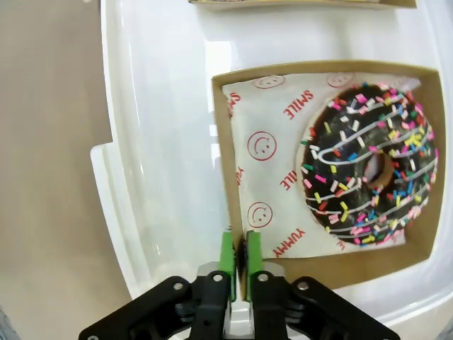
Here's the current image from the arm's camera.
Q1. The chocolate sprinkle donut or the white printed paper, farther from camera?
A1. white printed paper

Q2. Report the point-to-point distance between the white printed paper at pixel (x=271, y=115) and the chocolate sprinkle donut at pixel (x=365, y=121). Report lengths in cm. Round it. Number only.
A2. 5

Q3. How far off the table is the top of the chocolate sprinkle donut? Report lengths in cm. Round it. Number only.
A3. 5

